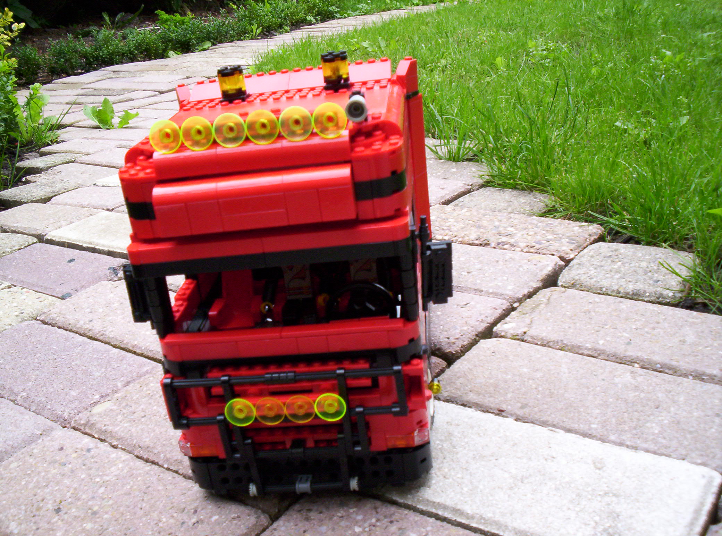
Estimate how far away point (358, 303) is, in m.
0.404
